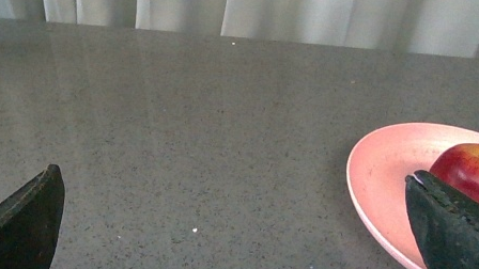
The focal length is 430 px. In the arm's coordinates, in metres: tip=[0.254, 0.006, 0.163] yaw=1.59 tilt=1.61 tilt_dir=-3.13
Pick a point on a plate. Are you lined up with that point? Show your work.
Plate: pixel (396, 151)
Spot straight below the gripper: below the image
Gap right in the image ≈ 0.224 m
Gap up in the image ≈ 0.302 m
Image right, in the arm's axes = (cos(yaw), sin(yaw)) = (cos(1.59), sin(1.59)) = (-0.019, 1.000)
Image up, in the arm's axes = (-sin(yaw), cos(yaw)) = (-1.000, -0.019)
Move = gap right × image right + gap up × image up = 0.224 × (-0.019, 1.000) + 0.302 × (-1.000, -0.019) = (-0.306, 0.218) m
New position = tip + move = (0.254, 0.006) + (-0.306, 0.218) = (-0.052, 0.224) m
Length of the move = √((-0.306)² + 0.218²) = 0.376 m
Lined up (within 0.02 m)? 0.376 ≥ 0.02, so no
